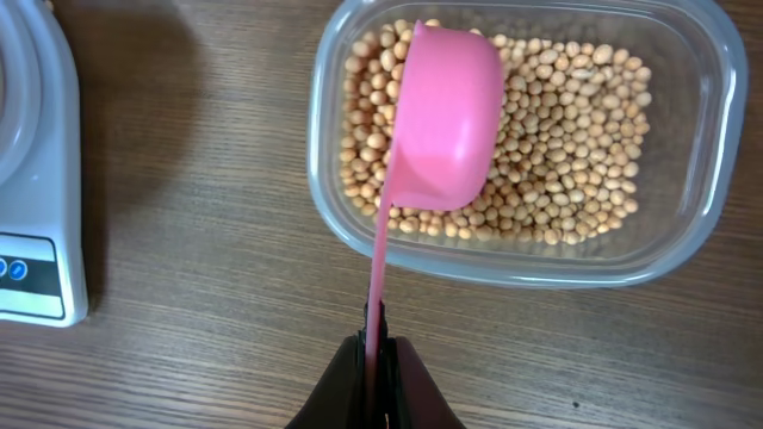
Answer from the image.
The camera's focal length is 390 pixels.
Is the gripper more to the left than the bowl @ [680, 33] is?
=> yep
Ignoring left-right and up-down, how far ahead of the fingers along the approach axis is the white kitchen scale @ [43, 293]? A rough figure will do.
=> 12 centimetres
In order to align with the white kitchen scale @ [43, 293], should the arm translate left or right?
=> left
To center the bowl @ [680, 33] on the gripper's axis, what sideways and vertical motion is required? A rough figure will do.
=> right by 11 centimetres, up by 7 centimetres
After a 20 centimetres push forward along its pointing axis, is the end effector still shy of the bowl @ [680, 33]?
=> nope
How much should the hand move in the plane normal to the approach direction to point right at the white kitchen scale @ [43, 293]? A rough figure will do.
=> left by 21 centimetres, down by 7 centimetres
